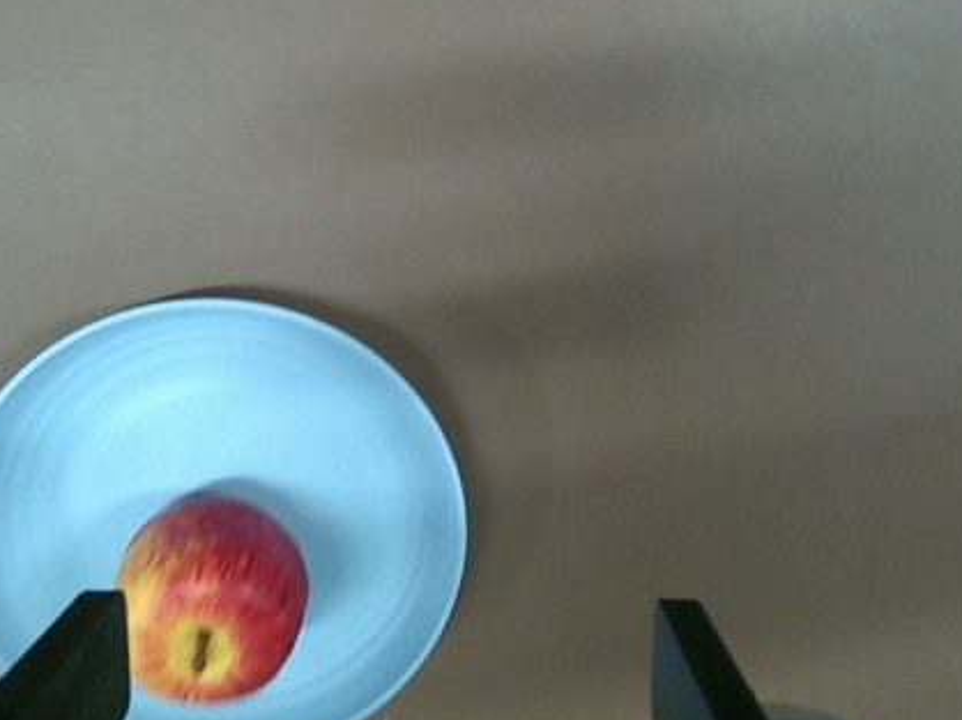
Input: How far do I shift left or right to line up with the light blue plate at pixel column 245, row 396?
Output: 72 mm to the left.
Input: tool tip to the apple, distance please
Output: 170 mm.
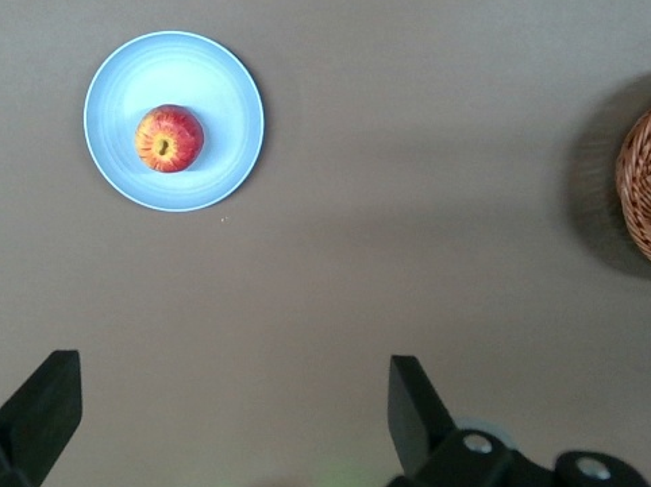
Input: How far do I shift left or right to line up with the apple at pixel column 170, row 135?
Output: 92 mm to the left.
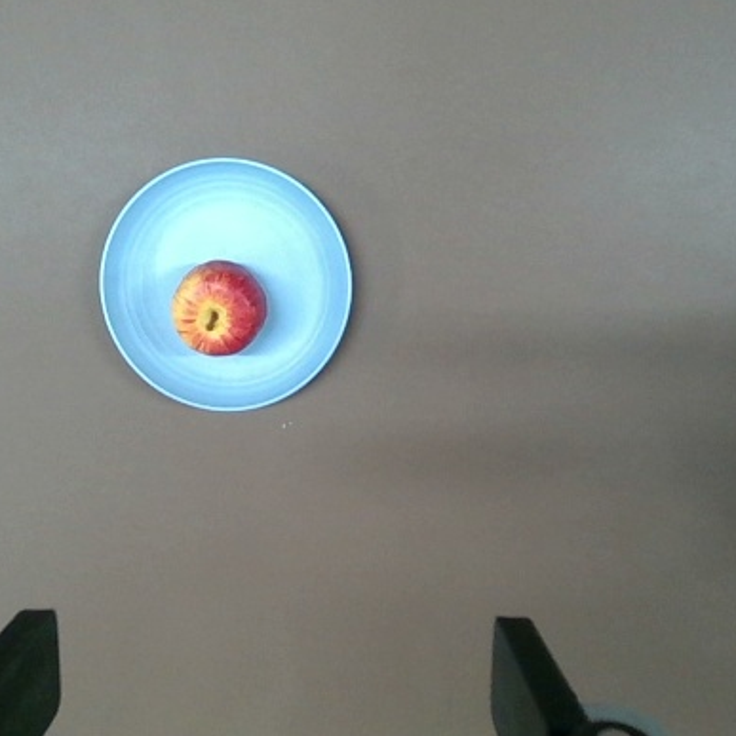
Input: How far do I shift left or right to line up with the apple at pixel column 217, row 307?
Output: 69 mm to the left.
